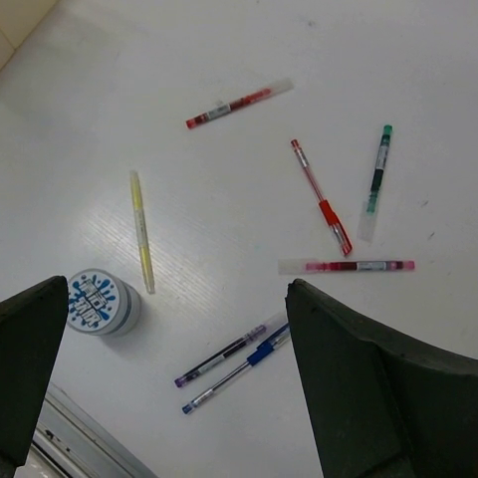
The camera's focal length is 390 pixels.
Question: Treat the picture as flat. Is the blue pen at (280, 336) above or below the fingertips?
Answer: below

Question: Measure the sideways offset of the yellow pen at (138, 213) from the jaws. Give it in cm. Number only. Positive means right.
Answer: -5.8

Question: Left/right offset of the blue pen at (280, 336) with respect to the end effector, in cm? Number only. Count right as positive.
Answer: 9.8

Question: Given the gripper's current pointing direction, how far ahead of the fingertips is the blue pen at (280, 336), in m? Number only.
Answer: 0.102

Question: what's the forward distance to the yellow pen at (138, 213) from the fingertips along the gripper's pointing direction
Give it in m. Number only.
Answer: 0.241

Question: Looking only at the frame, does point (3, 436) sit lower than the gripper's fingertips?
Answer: yes

